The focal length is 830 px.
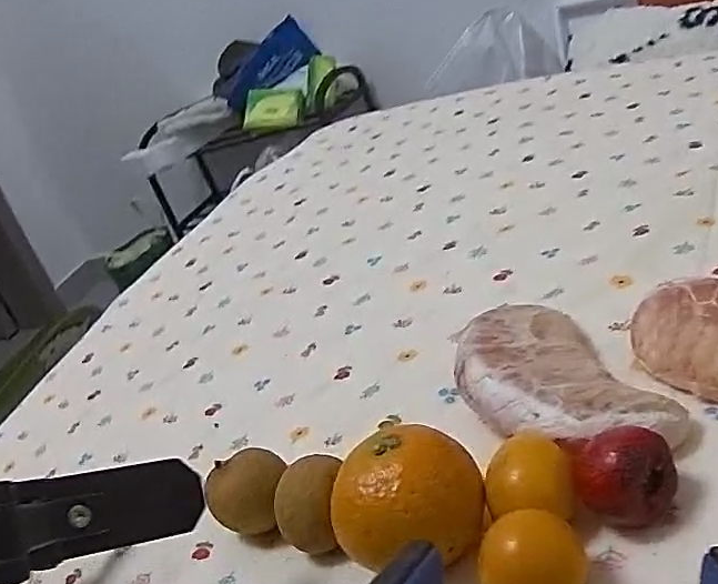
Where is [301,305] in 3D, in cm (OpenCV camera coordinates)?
(-2.6, 0.6, 36.5)

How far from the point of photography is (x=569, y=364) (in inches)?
9.16

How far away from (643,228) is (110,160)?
2.460 meters

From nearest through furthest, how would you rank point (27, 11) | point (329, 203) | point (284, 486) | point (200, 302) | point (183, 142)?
point (284, 486)
point (200, 302)
point (329, 203)
point (183, 142)
point (27, 11)

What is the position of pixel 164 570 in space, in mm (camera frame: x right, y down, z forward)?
(-64, 84, 246)

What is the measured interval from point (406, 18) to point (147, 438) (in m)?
1.698

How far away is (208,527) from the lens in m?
0.256

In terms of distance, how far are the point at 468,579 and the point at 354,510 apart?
3.3 cm

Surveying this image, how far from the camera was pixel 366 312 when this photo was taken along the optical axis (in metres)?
0.336

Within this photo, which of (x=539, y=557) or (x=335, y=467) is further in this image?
(x=335, y=467)

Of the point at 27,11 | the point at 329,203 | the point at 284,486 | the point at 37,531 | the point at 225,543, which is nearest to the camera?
the point at 37,531

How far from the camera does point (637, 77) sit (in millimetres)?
471

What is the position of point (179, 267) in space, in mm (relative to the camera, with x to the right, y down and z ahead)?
(-105, -15, 475)

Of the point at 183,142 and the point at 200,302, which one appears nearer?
the point at 200,302

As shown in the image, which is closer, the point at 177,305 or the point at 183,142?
the point at 177,305

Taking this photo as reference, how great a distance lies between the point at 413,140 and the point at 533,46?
118.6 cm

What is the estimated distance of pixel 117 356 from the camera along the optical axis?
1.319ft

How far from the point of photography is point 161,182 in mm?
2189

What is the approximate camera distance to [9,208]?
2630mm

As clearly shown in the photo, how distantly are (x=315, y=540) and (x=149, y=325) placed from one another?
0.228 metres

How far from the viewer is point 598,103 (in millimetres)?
450

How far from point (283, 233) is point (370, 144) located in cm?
11.3

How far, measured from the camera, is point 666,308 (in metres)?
0.229
